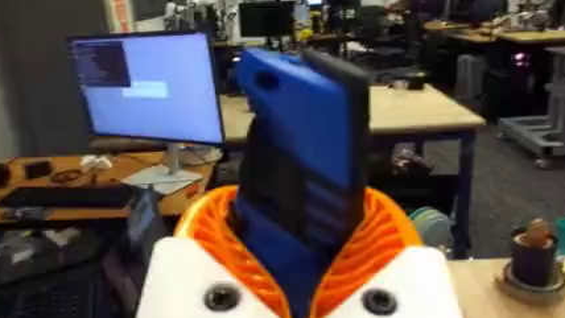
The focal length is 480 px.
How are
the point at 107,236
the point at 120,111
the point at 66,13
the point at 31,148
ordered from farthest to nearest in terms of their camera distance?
the point at 31,148 → the point at 66,13 → the point at 120,111 → the point at 107,236

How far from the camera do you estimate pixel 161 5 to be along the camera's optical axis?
5594mm

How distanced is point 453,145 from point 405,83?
1.241 m

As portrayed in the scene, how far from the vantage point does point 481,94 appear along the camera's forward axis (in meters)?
4.964

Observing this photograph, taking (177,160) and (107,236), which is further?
(177,160)

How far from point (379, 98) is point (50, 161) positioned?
5.702ft

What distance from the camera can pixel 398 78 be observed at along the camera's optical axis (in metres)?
3.030

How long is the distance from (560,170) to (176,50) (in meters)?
3.141

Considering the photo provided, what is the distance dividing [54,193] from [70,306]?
0.863m

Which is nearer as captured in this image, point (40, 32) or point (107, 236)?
point (107, 236)

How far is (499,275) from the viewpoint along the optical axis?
2.833 ft

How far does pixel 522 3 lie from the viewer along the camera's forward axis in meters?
5.085

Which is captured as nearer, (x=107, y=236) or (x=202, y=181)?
(x=107, y=236)

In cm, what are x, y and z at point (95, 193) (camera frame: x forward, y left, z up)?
(159.8, 61.9, -11.4)

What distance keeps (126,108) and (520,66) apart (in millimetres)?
4038

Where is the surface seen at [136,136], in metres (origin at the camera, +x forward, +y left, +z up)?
(1.660, 0.501, 0.077)

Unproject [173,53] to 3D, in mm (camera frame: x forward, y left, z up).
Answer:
(1448, 326, 316)

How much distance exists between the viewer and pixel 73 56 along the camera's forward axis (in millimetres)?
1652

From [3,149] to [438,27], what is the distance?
4.876 metres

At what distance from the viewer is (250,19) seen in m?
5.410

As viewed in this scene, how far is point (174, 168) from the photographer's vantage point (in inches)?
68.30

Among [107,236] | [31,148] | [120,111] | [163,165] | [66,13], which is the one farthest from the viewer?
[31,148]

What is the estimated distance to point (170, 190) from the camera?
1617 millimetres
